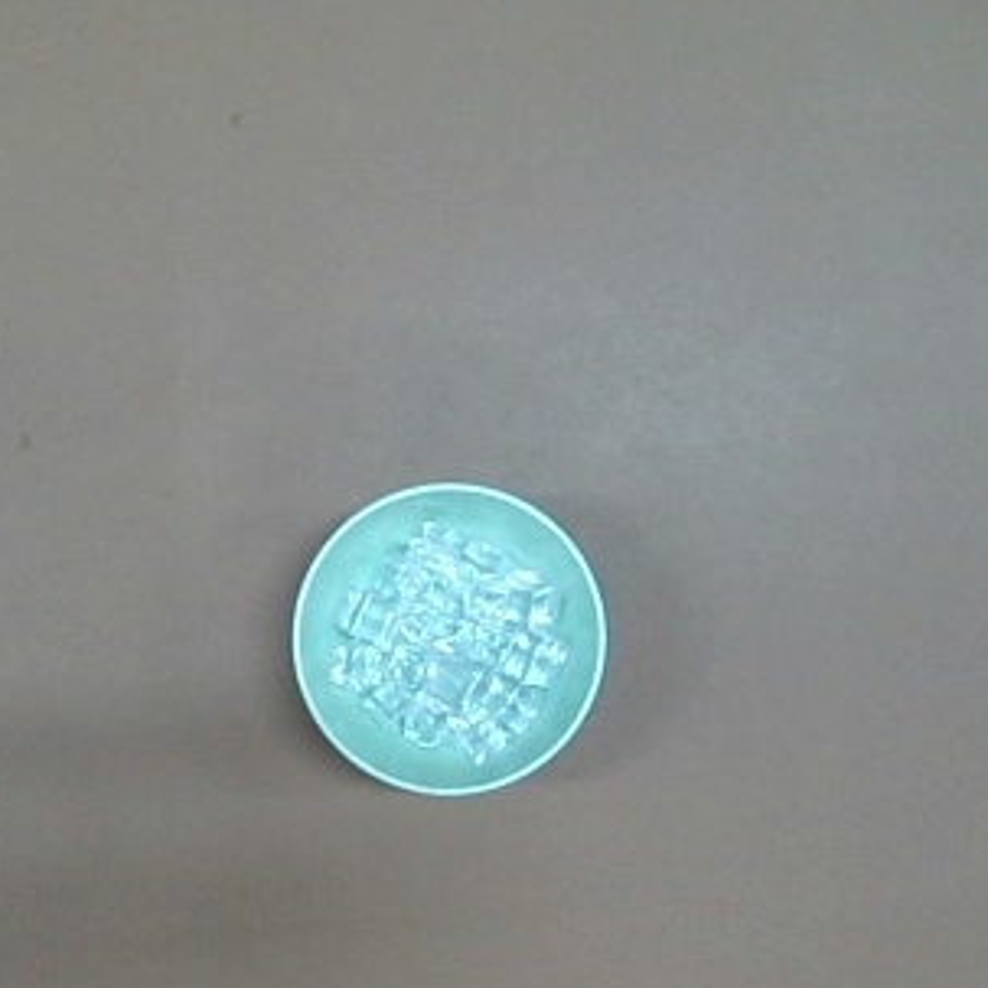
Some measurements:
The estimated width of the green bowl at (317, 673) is 14 cm.
